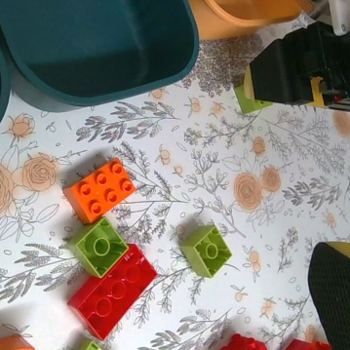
Q1. how far do the fingers have to go forward to get to the orange brick at x=99, y=189
[mm] Roughly is fine. Don't use digits.
A1. one hundred seventy-two millimetres

Q2. distance left right from fingers to the orange brick at x=99, y=189? [mm] Roughly is fine. Don't use digits.
A2. left: twenty-two millimetres

